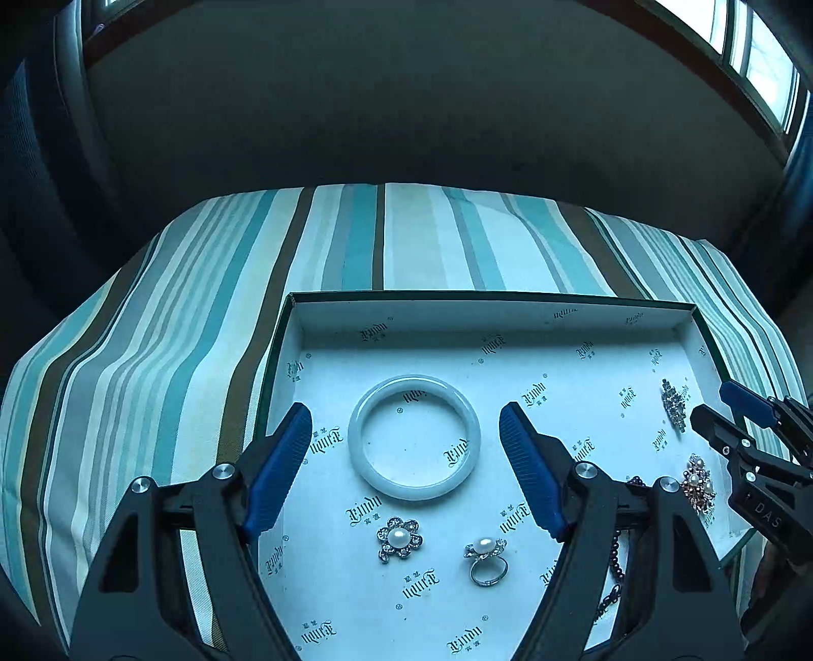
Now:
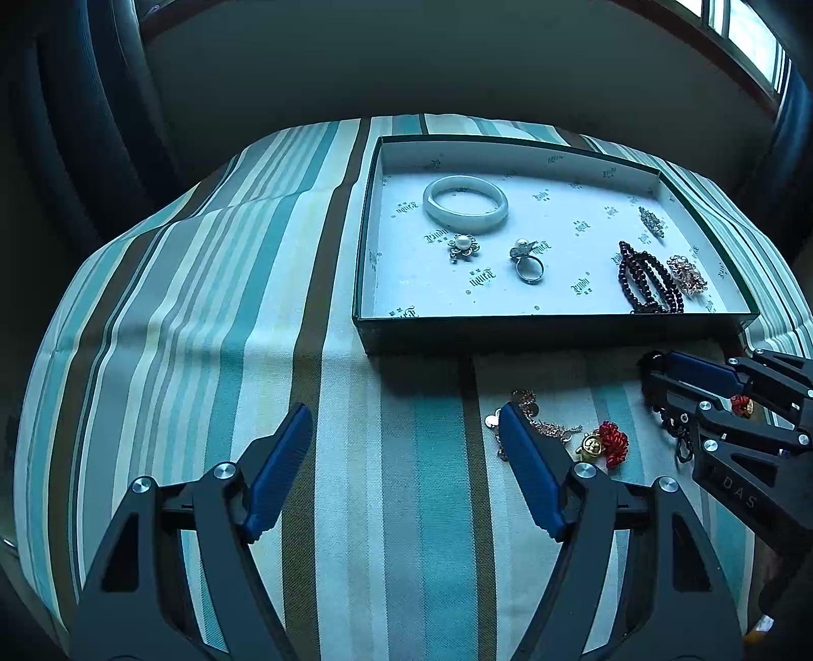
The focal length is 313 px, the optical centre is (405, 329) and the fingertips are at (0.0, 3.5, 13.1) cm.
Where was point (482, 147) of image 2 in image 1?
[451, 306]
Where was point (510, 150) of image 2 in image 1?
[496, 307]
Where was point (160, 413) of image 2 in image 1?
out of view
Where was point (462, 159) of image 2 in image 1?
[419, 324]
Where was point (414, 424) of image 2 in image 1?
out of view
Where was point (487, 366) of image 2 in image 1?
out of view
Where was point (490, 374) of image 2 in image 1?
out of view
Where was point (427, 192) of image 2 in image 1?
[357, 418]
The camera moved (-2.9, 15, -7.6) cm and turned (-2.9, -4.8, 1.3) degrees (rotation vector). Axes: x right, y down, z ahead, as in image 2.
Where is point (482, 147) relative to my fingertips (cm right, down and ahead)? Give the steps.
Same point in image 1: (451, 306)
Lens distortion: too large to triangulate
Estimated depth ≈ 25.5 cm
Right of the camera ≈ 7.3 cm
Down from the camera ≈ -17.3 cm
Offset = (right, down, depth) - fingertips = (7.3, -17.3, 25.5) - (0.0, 3.5, 13.1) = (7.3, -20.8, 12.4) cm
Would closing now pinch that exact spot? no
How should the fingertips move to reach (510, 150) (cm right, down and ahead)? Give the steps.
Same point in image 1: (496, 307)
Lens distortion: too large to triangulate
Estimated depth ≈ 25.5 cm
Right of the camera ≈ 10.2 cm
Down from the camera ≈ -17.3 cm
Offset = (right, down, depth) - fingertips = (10.2, -17.3, 25.5) - (0.0, 3.5, 13.1) = (10.2, -20.8, 12.4) cm
Would closing now pinch that exact spot? no
